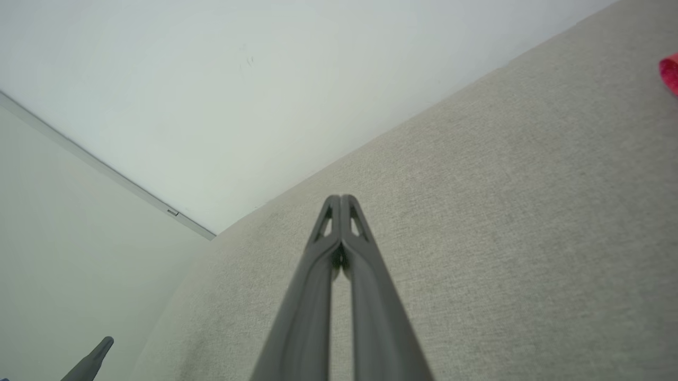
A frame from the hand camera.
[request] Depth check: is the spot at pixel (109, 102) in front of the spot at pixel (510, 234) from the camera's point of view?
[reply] No
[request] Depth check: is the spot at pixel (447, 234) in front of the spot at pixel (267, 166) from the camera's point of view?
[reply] Yes
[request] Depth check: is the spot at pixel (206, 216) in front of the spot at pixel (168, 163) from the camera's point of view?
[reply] No
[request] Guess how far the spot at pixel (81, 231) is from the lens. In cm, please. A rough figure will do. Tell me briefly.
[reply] Approximately 76 centimetres.
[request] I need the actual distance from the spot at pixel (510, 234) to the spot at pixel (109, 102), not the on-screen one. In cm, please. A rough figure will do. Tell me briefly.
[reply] Approximately 96 centimetres.
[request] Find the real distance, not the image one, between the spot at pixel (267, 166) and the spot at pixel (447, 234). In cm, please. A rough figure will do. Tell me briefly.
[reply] My estimate is 64 centimetres.
